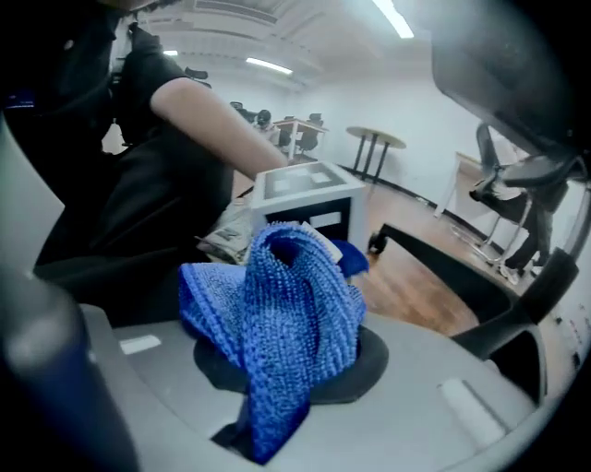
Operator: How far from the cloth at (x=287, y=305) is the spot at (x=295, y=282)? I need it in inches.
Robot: 0.4
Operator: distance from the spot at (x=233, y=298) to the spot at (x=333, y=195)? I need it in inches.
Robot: 2.9
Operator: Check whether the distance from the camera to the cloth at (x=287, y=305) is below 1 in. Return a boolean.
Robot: false
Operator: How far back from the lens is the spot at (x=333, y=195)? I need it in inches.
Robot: 2.8
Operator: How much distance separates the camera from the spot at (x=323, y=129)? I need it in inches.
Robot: 95.0
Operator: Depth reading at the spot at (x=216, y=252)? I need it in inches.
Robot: 6.9
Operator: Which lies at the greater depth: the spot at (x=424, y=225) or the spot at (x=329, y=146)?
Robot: spot at (x=329, y=146)
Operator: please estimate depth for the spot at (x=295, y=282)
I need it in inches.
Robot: 2.4
